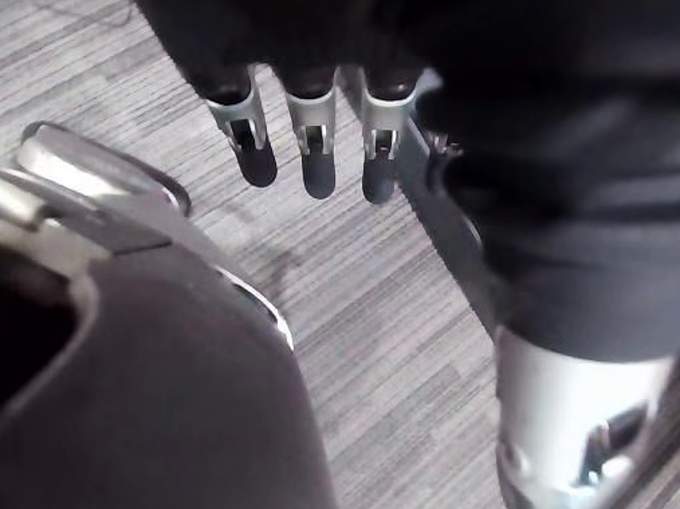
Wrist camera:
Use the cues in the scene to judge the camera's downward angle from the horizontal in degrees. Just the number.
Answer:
77
